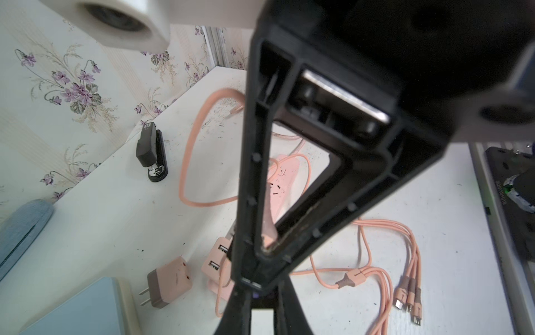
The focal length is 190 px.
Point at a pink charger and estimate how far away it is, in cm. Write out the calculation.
Pixel: (169, 282)
Endpoints: (154, 269), (174, 299)
Apparent span = √((174 − 154)² + (299 − 269)²) = 36 px
Real span ≈ 4.5 cm
Depth = focal length × real span ÷ apparent span = 190 × 4.5 ÷ 36 = 23.8 cm
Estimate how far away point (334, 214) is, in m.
0.064
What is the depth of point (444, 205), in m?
0.301
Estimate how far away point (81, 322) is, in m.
0.217
